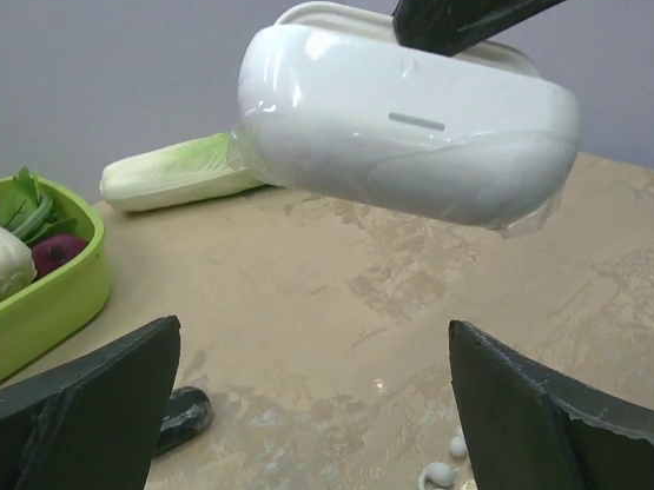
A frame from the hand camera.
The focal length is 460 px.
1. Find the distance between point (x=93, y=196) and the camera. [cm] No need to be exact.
Depth: 65 centimetres.
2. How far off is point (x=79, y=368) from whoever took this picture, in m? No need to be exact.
The camera is 0.10 metres from point (x=79, y=368).
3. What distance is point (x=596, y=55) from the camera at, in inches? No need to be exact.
The camera is 23 inches from point (x=596, y=55).
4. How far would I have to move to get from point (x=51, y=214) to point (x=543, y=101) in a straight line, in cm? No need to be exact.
The distance is about 57 centimetres.
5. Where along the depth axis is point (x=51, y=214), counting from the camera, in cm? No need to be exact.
Roughly 53 centimetres from the viewpoint.
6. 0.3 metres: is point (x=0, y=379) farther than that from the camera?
Yes
